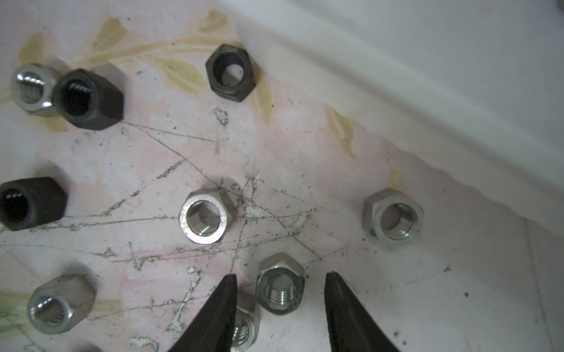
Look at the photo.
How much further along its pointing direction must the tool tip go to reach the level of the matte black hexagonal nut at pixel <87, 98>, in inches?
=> approximately 1.7 in
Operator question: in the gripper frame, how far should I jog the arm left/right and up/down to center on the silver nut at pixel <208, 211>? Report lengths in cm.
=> left by 3.9 cm, up by 2.3 cm
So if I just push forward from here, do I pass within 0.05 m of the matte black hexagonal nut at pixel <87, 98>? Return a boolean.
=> false
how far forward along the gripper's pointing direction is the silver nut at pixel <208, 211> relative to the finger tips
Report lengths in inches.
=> approximately 0.9 in
